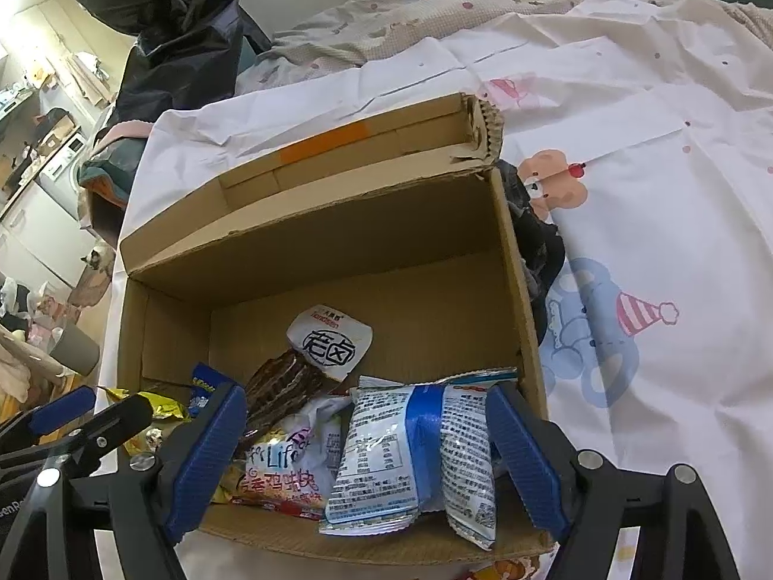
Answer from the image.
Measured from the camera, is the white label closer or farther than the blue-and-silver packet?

Farther

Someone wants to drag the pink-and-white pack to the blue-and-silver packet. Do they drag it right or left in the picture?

Right

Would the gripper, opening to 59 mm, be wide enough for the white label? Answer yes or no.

Yes

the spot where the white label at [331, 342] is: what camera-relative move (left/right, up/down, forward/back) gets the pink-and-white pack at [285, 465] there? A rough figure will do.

Right: 25 mm, then up: 72 mm, then forward: 53 mm

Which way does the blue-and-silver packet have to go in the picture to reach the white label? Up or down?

Up

